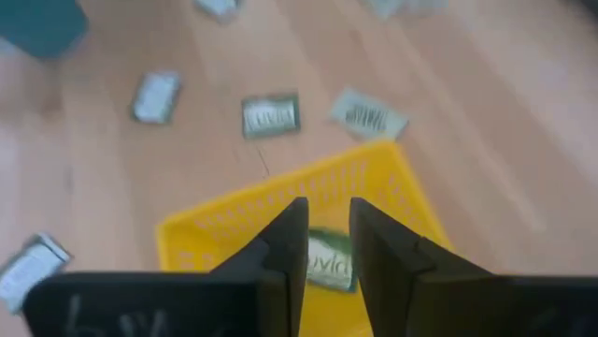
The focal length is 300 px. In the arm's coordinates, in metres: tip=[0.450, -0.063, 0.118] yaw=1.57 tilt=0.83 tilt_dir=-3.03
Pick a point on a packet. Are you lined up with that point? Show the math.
Packet: pixel (325, 262)
Going straight down, the gripper lands at: (332, 263)
Offset right in the picture ≈ -0.004 m
Offset up in the picture ≈ 0.000 m
Picture right, in the arm's axes = (cos(yaw), sin(yaw)) = (cos(1.57), sin(1.57)) = (0.001, 1.000)
Picture up, in the arm's axes = (-sin(yaw), cos(yaw)) = (-1.000, 0.001)
Move = offset right × picture right + offset up × picture up = -0.004 × (0.001, 1.000) + 0.000 × (-1.000, 0.001) = (0.000, -0.004) m
Target = tip + move = (0.450, -0.063) + (0.000, -0.004) = (0.450, -0.067) m
Length of the move = √(0.000² + (-0.004)²) = 0.004 m
Lined up (within 0.02 m)? 0.004 < 0.02, so yes
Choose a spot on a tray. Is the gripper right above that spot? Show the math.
Tray: pixel (206, 232)
Going straight down, the gripper lands at: (332, 263)
Offset right in the picture ≈ -0.081 m
Offset up in the picture ≈ 0.017 m
Picture right, in the arm's axes = (cos(yaw), sin(yaw)) = (cos(1.57), sin(1.57)) = (0.001, 1.000)
Picture up, in the arm's axes = (-sin(yaw), cos(yaw)) = (-1.000, 0.001)
Move = offset right × picture right + offset up × picture up = -0.081 × (0.001, 1.000) + 0.017 × (-1.000, 0.001) = (-0.017, -0.081) m
Target = tip + move = (0.450, -0.063) + (-0.017, -0.081) = (0.433, -0.144) m
Length of the move = √((-0.017)² + (-0.081)²) = 0.083 m
Lined up (within 0.02 m)? 0.083 ≥ 0.02, so no
